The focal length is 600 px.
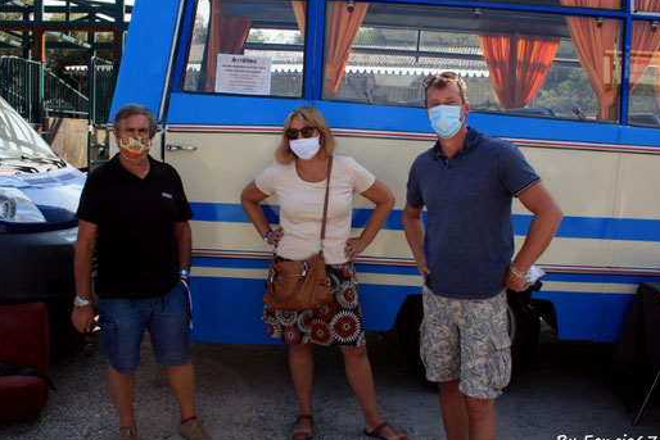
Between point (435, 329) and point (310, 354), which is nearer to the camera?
point (435, 329)

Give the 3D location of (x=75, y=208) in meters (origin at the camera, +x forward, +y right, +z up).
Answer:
(4.34, -1.85, 0.08)

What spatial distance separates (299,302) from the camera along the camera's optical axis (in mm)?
3187

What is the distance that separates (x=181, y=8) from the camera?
12.0 ft

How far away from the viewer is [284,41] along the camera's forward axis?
370 cm

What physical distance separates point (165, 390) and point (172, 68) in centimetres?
211

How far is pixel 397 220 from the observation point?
379 cm

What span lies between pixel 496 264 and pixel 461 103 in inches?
28.6

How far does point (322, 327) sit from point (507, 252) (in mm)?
1135

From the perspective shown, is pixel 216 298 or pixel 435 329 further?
pixel 216 298

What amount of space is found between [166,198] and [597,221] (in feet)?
8.63

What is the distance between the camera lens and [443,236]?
2669mm

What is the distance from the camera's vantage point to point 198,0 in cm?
367

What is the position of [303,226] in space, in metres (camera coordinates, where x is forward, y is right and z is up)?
(3.26, -0.14, -0.03)

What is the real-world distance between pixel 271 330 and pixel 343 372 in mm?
1188

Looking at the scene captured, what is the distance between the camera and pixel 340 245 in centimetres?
330

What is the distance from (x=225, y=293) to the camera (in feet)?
12.6

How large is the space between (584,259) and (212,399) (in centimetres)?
255

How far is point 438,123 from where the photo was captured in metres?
2.66

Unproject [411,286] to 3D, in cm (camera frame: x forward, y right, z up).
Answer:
(384, 52, -42)
